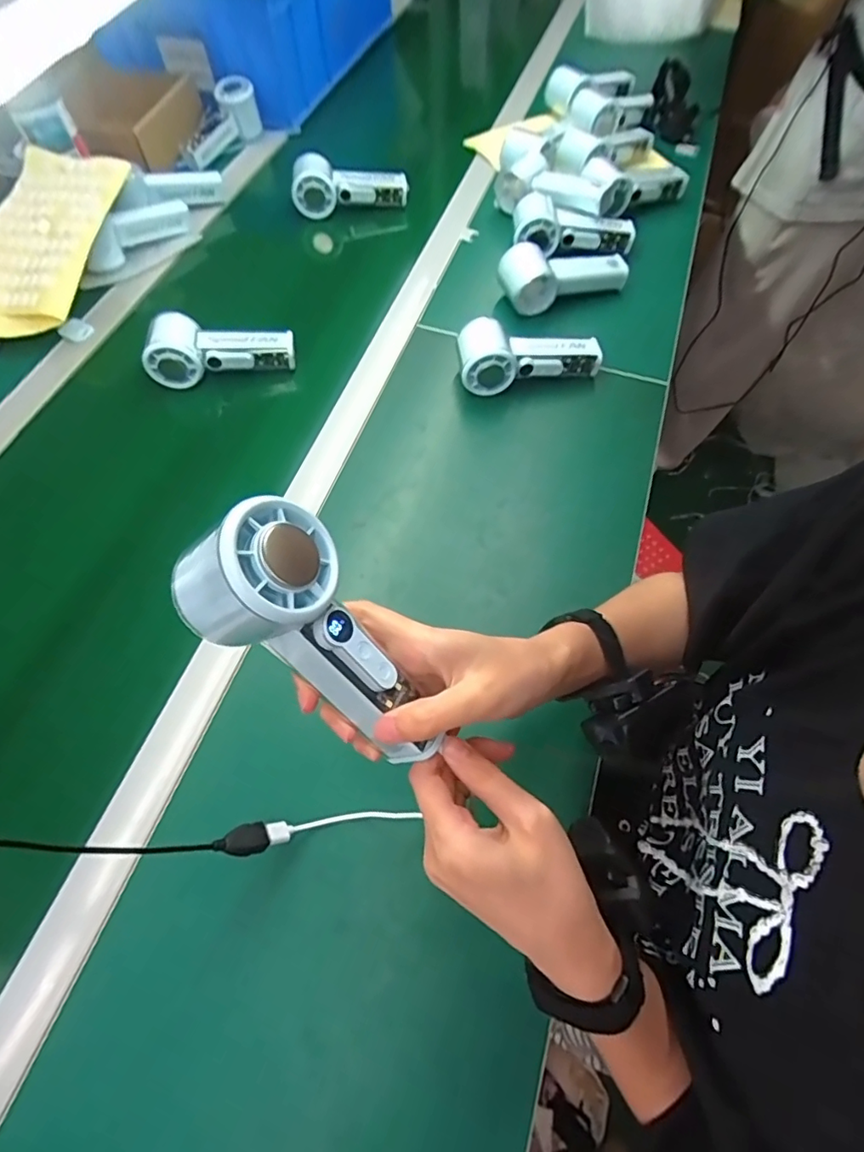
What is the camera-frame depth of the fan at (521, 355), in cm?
58.6
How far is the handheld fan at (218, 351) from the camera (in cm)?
60.0
